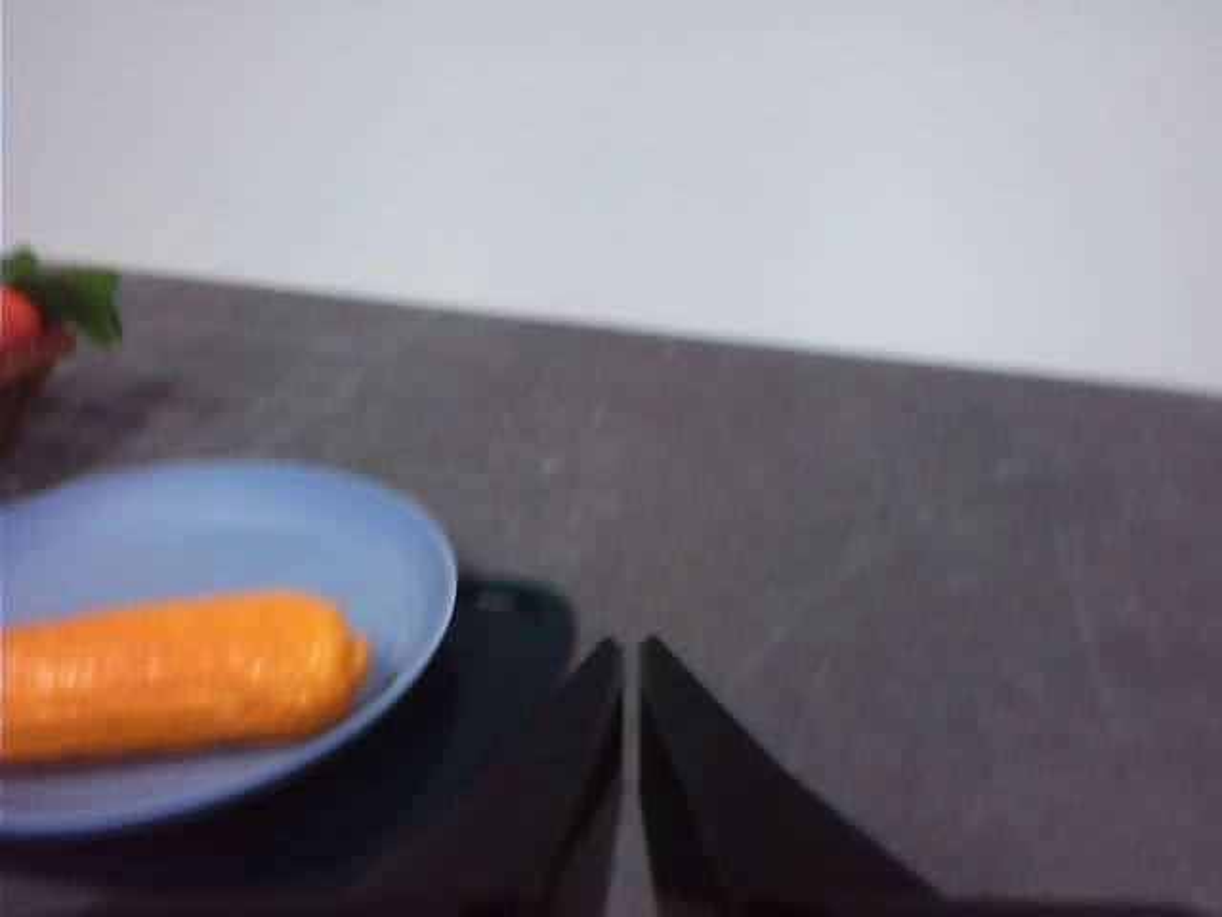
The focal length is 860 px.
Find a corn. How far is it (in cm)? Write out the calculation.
Pixel: (174, 673)
Edge pixels: (174, 601), (189, 749)
Size in pixels = sqrt((189 - 174)^2 + (749 - 601)^2) = 149 px
Physical size ≈ 4.6 cm
Distance from the camera = focal length * physical size / size in pixels = 860 * 4.6 / 149 = 26.6 cm
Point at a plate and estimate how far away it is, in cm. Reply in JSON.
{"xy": [289, 526], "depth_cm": 38.9}
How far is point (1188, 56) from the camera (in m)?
0.609
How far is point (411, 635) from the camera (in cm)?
32.7
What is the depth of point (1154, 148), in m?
0.641
